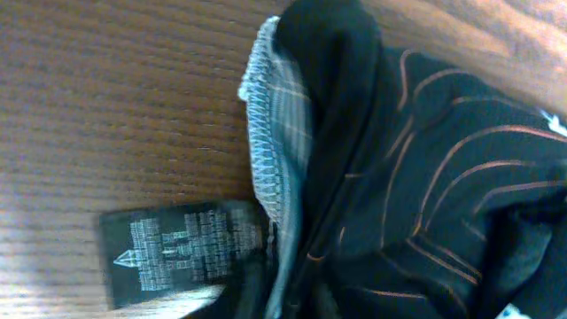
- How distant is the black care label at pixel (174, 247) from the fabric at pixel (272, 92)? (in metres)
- 0.057 m.
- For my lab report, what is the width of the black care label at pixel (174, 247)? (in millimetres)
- 28 mm.
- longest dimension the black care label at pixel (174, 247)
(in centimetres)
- 5.0 cm.
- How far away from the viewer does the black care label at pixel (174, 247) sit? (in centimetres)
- 9.1 cm.
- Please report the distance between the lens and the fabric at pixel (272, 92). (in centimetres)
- 8.7 cm.
